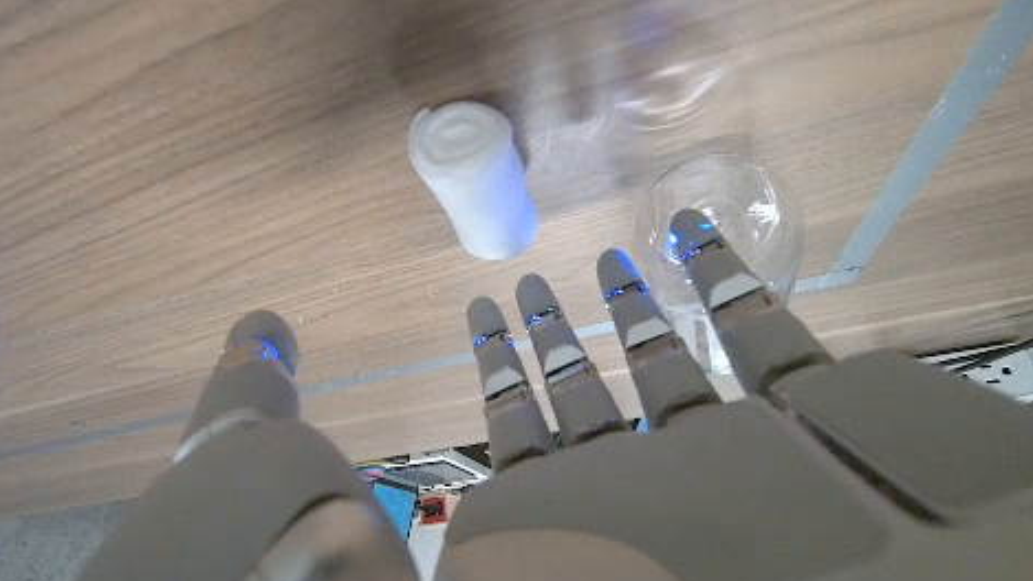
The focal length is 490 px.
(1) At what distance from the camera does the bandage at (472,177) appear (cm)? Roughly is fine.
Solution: 16 cm
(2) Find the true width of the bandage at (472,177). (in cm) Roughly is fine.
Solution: 3 cm
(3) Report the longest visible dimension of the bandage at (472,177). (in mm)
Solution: 57 mm
